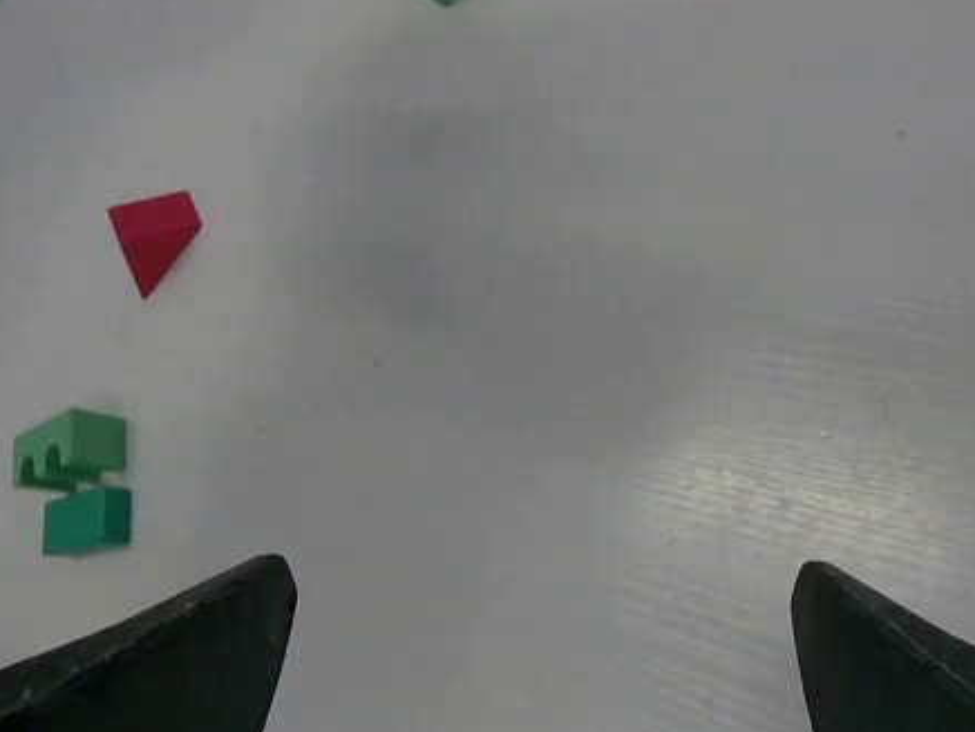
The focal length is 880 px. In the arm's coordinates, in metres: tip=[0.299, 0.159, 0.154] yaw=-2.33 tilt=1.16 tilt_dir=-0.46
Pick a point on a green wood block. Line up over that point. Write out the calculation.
Green wood block: pixel (77, 446)
Going straight down, the gripper lands at: (810, 610)
Gap right in the picture: about -0.365 m
Gap up in the picture: about 0.087 m
Picture right, in the arm's axes = (cos(yaw), sin(yaw)) = (cos(-2.33), sin(-2.33)) = (-0.688, -0.725)
Picture up, in the arm's axes = (-sin(yaw), cos(yaw)) = (0.725, -0.688)
Move = gap right * picture right + gap up * picture up = -0.365 * (-0.688, -0.725) + 0.087 * (0.725, -0.688) = (0.314, 0.205) m
New position = tip + move = (0.299, 0.159) + (0.314, 0.205) = (0.613, 0.364) m
Length of the move = sqrt(0.314^2 + 0.205^2) = 0.375 m
Already lined up (within 0.02 m)? 0.375 >= 0.02, so no
